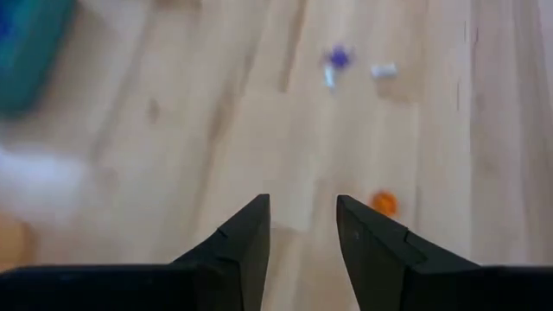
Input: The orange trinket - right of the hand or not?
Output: Yes
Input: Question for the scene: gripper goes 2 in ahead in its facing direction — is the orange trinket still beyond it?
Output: Yes
